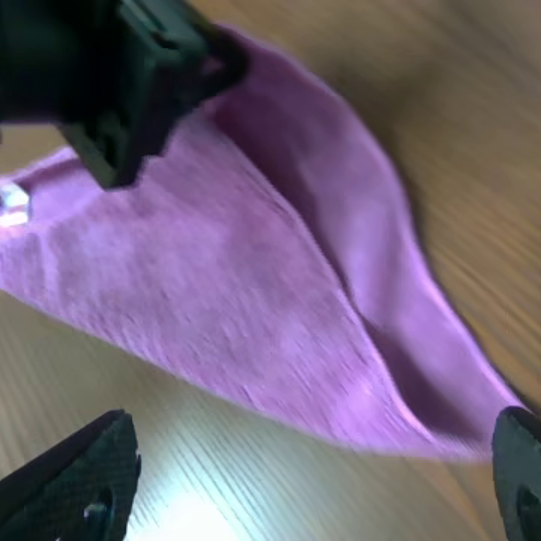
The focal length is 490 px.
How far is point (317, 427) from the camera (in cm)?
24.8
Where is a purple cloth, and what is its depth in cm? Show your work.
Position in the image: (241, 269)
Opposite edges: (197, 385), (335, 95)
Apparent size = sqrt((335 - 197)**2 + (385 - 95)**2) = 321 px
Real size ~ 18.7 cm
Distance from the camera = focal length * real size / apparent size = 490 * 18.7 / 321 = 28.5 cm
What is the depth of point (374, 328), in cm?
25.6
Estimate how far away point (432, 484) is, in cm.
22.8
